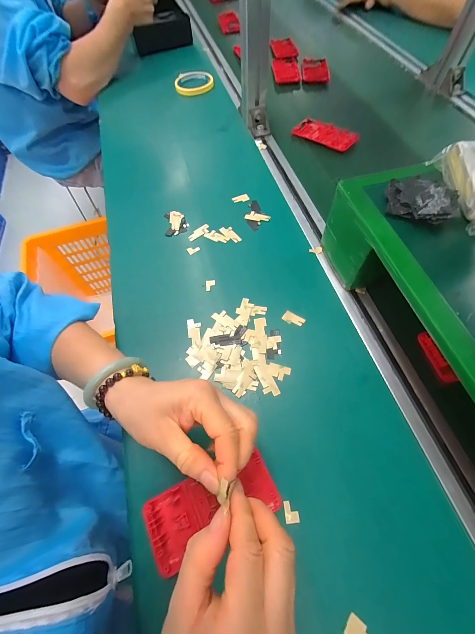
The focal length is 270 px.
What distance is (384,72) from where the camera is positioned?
0.695 metres

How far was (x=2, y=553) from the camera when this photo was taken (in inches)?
6.84

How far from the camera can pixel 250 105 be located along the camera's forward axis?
53.0 cm

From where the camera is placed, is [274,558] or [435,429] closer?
[274,558]

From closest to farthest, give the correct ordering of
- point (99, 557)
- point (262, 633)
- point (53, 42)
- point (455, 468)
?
point (262, 633) → point (99, 557) → point (455, 468) → point (53, 42)

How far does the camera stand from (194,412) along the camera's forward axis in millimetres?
197

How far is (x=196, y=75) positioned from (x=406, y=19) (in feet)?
2.153

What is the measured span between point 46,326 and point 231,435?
0.225 metres

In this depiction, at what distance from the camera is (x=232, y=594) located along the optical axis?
0.140m

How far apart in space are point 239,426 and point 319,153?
1.786ft

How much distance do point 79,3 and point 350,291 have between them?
43.96 inches

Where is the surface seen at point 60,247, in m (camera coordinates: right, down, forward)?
(-0.618, -0.244, 0.957)

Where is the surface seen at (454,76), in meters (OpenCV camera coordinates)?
(0.456, -0.506, 0.575)

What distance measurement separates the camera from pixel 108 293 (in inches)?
47.29

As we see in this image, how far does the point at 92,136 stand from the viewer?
89.4cm

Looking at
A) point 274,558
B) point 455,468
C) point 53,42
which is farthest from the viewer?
point 53,42

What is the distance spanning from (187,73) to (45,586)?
0.908m

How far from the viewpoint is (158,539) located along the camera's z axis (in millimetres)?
248

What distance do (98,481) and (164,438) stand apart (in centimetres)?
14.9

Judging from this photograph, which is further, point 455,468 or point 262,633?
point 455,468

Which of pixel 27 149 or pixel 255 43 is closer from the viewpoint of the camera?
pixel 255 43

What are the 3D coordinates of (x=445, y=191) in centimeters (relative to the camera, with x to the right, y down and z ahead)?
(21.1, -12.7, 27.8)

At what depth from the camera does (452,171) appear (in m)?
0.301
